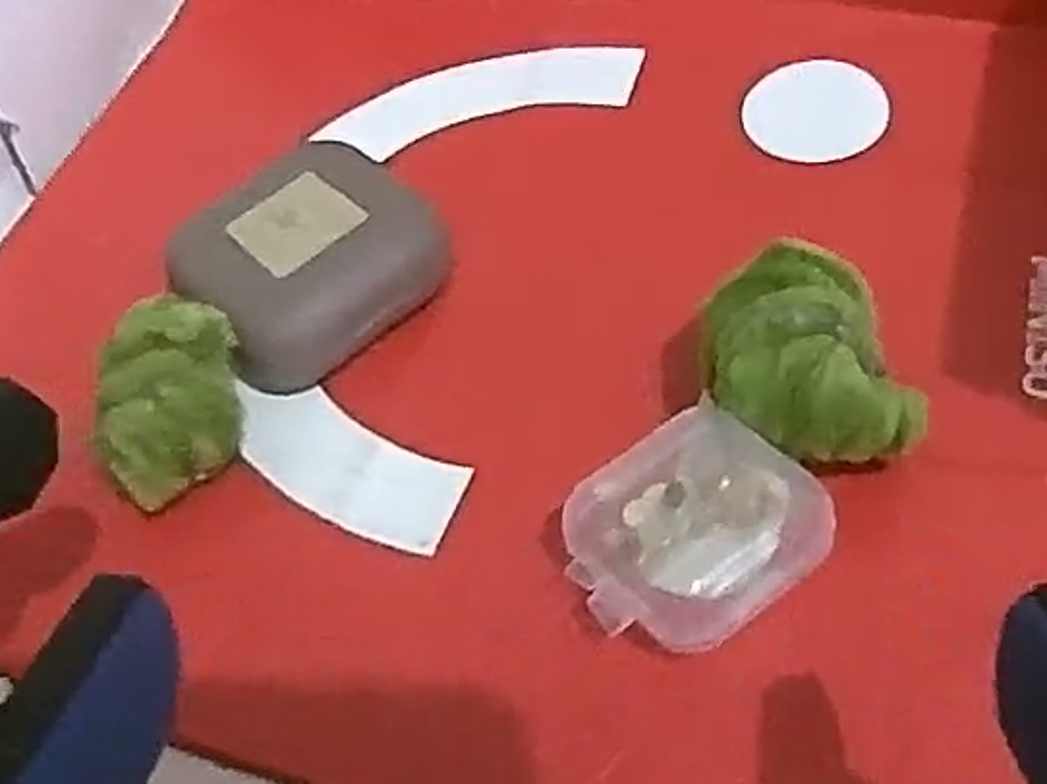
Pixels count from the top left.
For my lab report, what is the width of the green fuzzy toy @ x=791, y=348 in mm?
28 mm.
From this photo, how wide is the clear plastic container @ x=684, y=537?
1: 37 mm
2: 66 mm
1
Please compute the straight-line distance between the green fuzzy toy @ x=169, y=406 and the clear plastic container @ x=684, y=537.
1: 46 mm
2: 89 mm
2
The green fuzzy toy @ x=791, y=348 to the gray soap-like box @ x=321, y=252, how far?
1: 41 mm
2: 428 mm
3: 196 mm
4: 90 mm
4
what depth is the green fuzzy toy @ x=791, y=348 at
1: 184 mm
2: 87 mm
1
